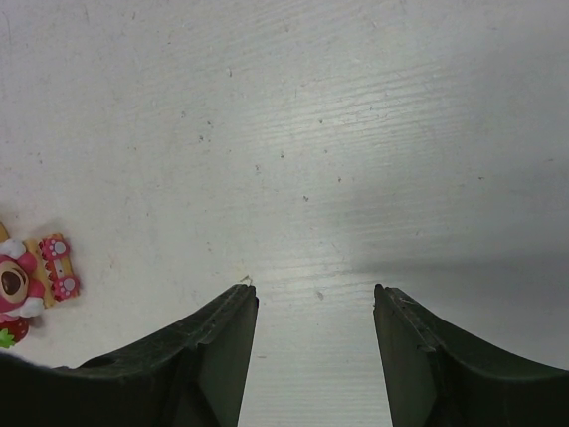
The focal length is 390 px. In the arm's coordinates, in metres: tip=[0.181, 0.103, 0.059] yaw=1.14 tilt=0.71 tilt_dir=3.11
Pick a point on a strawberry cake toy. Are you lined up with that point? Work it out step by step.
Strawberry cake toy: pixel (38, 280)
Spot straight below the gripper: (347, 236)
Error right in the image ≈ -0.198 m
Error up in the image ≈ -0.040 m
Image right, in the arm's axes = (cos(yaw), sin(yaw)) = (cos(1.14), sin(1.14)) = (0.418, 0.909)
Image up, in the arm's axes = (-sin(yaw), cos(yaw)) = (-0.909, 0.418)
Move = error right × image right + error up × image up = -0.198 × (0.418, 0.909) + (-0.040) × (-0.909, 0.418) = (-0.046, -0.197) m
New position = tip + move = (0.181, 0.103) + (-0.046, -0.197) = (0.135, -0.094) m
Distance to move = √((-0.046)² + (-0.197)²) = 0.202 m
Lined up (within 0.02 m)? 0.202 ≥ 0.02, so no
